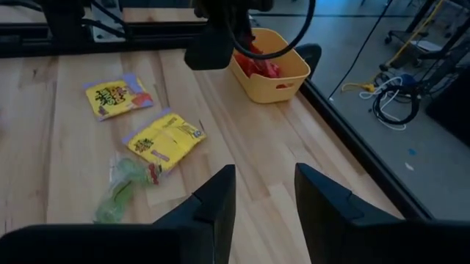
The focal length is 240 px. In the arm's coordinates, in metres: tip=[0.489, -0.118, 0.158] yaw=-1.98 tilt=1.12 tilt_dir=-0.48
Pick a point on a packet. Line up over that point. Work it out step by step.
Packet: pixel (120, 95)
Going straight down, the gripper lands: below the picture
Error right in the picture ≈ -0.163 m
Error up in the picture ≈ 0.217 m
Picture right, in the arm's axes = (cos(yaw), sin(yaw)) = (cos(-1.98), sin(-1.98)) = (-0.398, -0.917)
Picture up, in the arm's axes = (-sin(yaw), cos(yaw)) = (0.917, -0.398)
Move = error right × picture right + error up × picture up = -0.163 × (-0.398, -0.917) + 0.217 × (0.917, -0.398) = (0.264, 0.063) m
Goal = tip + move = (0.489, -0.118) + (0.264, 0.063) = (0.753, -0.055) m
Distance to move = √(0.264² + 0.063²) = 0.271 m
Lined up before moving (within 0.02 m)? 0.271 ≥ 0.02, so no
